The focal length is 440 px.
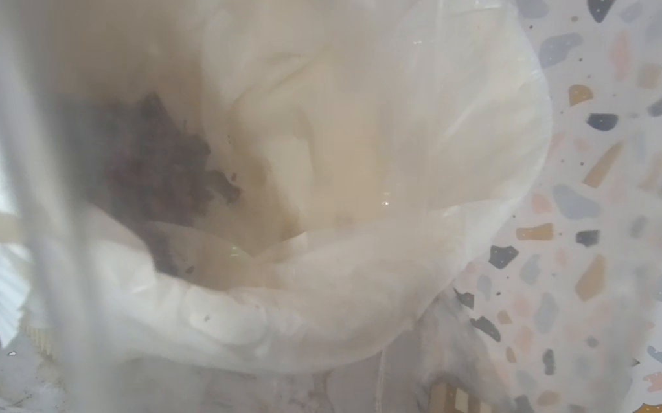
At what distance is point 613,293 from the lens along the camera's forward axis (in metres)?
0.482

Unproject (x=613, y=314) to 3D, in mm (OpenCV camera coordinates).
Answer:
(332, 121, 489)

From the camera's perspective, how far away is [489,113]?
0.278 metres

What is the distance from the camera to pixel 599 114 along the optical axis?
17.28 inches

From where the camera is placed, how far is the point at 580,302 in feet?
1.547

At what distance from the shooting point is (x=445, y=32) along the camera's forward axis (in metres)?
0.285

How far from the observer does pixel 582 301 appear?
18.61 inches

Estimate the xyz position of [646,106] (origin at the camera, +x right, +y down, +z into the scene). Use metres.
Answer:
(0.302, -0.086, 0.422)

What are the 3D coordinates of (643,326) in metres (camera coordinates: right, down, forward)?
(0.369, 0.133, 0.487)

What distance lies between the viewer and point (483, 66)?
0.906 feet

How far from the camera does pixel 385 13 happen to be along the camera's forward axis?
30.3 cm

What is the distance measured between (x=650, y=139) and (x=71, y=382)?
1.748 feet

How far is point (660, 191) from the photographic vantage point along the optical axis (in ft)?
1.437

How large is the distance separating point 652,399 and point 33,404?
2.140 ft
